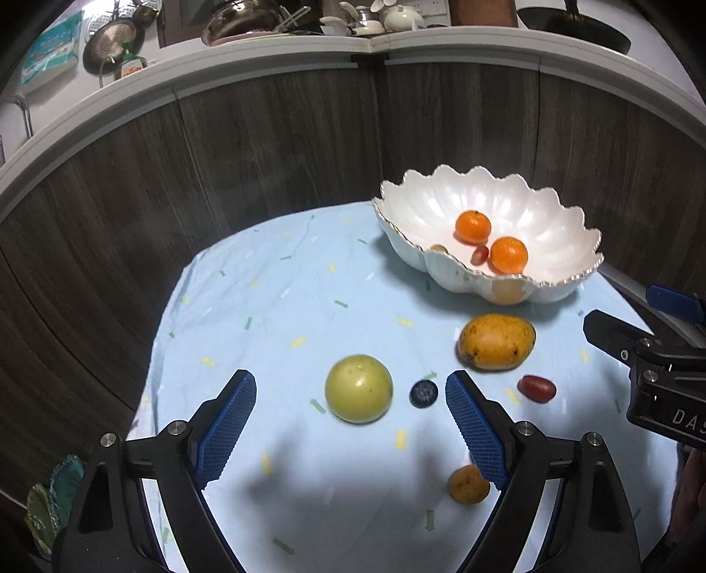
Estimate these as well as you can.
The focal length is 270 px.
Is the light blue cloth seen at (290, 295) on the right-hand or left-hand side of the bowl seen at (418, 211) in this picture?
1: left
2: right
1
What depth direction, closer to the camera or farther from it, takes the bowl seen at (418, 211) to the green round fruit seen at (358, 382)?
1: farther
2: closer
2
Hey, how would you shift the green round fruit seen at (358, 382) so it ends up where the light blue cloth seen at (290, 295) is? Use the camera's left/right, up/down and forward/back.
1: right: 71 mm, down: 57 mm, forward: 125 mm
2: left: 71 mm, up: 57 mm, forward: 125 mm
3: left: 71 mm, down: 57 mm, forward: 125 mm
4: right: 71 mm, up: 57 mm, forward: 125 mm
2
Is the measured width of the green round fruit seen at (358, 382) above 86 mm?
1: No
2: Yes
1
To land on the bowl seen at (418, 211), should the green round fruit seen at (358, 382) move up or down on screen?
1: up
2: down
1
